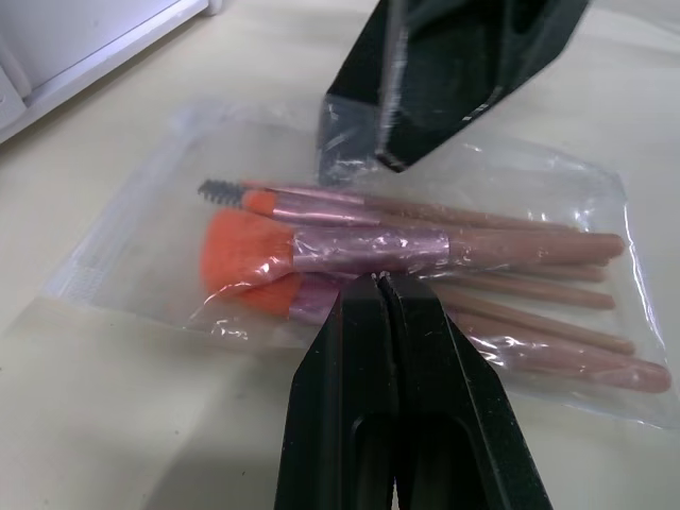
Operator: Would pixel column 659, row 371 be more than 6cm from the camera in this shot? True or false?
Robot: True.
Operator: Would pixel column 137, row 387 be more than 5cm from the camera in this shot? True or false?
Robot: True.
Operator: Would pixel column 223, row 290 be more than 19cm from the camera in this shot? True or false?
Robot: False.
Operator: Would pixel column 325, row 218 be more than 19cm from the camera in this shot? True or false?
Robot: False.
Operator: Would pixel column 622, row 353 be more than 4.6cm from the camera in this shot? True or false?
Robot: True.
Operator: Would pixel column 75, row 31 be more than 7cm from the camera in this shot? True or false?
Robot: True.
